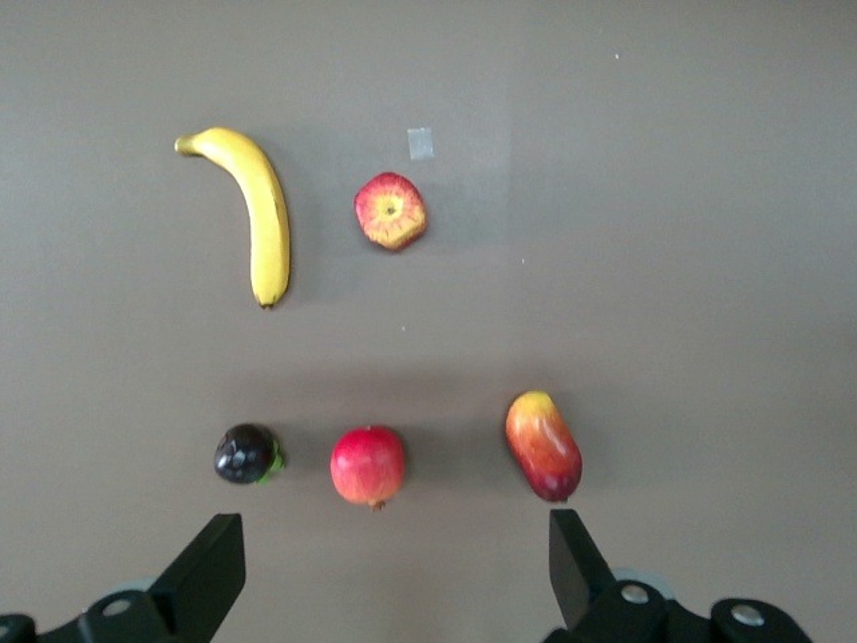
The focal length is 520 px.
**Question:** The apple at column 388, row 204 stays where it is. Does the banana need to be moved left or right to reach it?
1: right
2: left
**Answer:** 1

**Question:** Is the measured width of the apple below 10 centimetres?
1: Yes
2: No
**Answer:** 1

